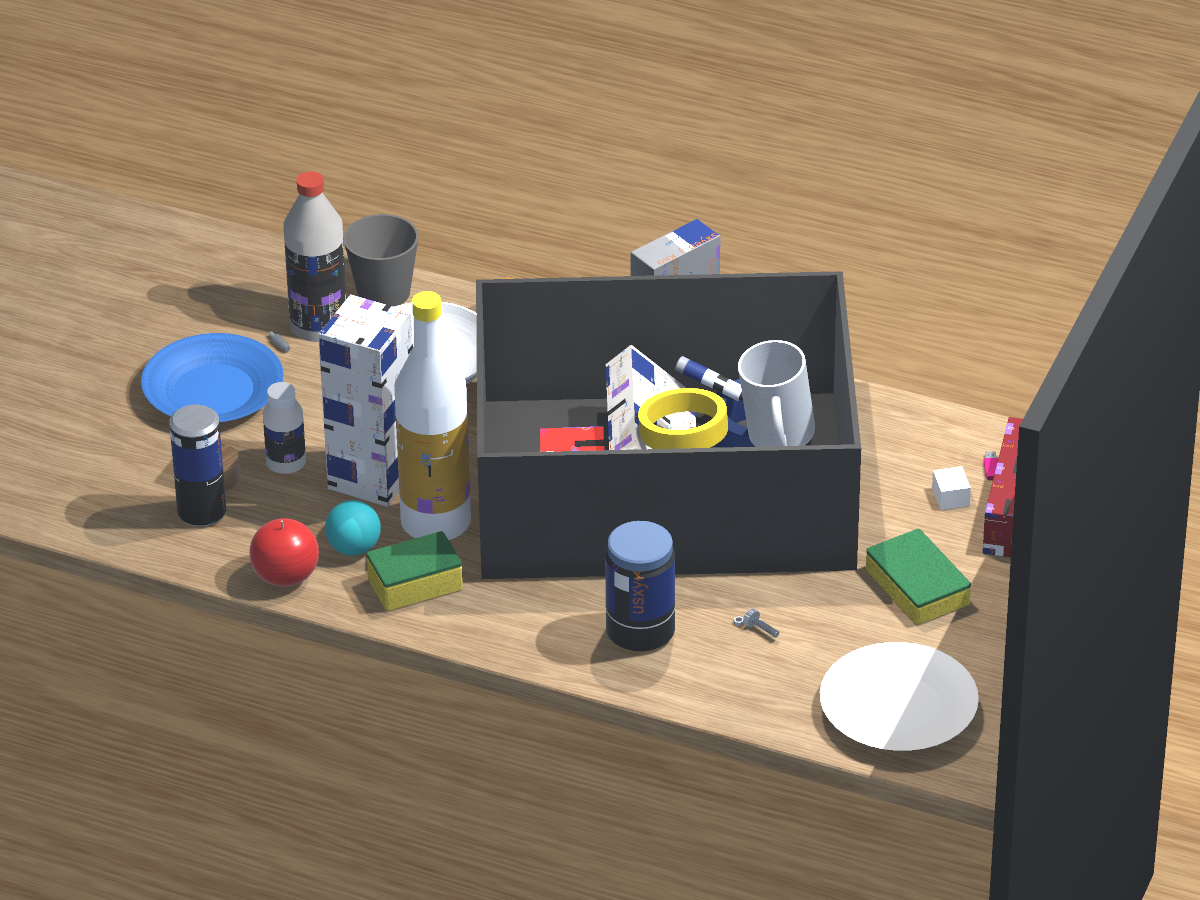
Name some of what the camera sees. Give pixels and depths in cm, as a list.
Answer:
- bottle (313,258): 518.0 cm

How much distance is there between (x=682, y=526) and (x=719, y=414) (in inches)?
5.23

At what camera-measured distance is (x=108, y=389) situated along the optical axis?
17.048 feet

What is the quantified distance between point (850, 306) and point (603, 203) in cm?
41.2

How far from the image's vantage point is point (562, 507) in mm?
4884

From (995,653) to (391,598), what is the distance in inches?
25.06

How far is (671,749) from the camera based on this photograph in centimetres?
568.0

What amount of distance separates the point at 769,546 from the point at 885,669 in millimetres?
201

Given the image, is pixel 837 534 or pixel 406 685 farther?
pixel 406 685

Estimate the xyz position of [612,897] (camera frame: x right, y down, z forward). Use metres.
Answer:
(0.015, 0.528, 5.488)

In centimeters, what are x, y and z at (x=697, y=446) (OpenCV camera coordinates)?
(10.3, -0.4, 493.3)

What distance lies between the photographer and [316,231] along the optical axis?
5.16 meters

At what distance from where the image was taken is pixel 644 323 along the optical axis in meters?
5.10

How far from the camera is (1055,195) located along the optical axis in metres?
6.53

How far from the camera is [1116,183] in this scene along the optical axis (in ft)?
21.49

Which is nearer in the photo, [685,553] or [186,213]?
[685,553]

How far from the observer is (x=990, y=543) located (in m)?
4.96

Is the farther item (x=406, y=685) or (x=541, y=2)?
(x=541, y=2)
